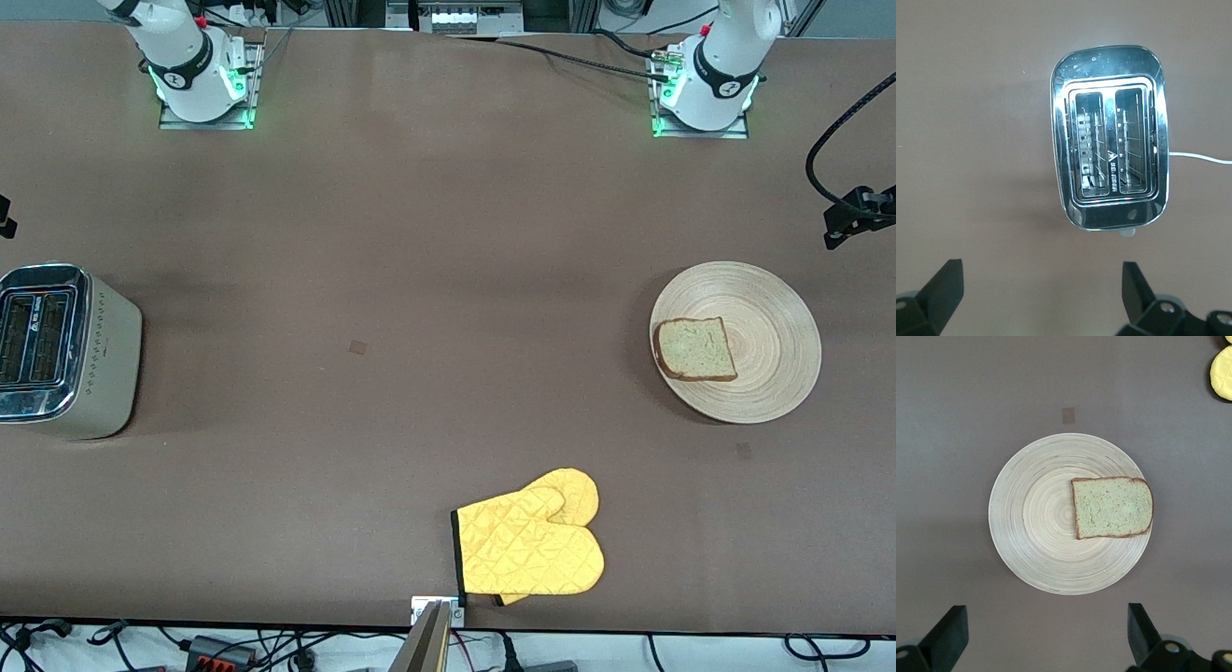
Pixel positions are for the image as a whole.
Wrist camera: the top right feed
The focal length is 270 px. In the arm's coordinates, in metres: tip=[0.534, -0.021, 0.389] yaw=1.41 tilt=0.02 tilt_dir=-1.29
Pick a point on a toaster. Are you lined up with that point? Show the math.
Toaster: at (1110, 158)
Where the gripper would land: (1059, 174)
Offset right in the image ≈ 0.073 m
Offset up in the image ≈ 0.047 m
Image right, in the arm's axes = (cos(yaw), sin(yaw)) = (cos(1.41), sin(1.41)) = (0.160, 0.987)
Image up, in the arm's axes = (-sin(yaw), cos(yaw)) = (-0.987, 0.160)
Move = offset right × image right + offset up × image up = 0.073 × (0.160, 0.987) + 0.047 × (-0.987, 0.160) = (-0.035, 0.080) m
New position = tip + move = (0.534, -0.021) + (-0.035, 0.080) = (0.499, 0.059) m
Distance to move = √((-0.035)² + 0.080²) = 0.087 m
Lined up (within 0.02 m)? 0.087 ≥ 0.02, so no
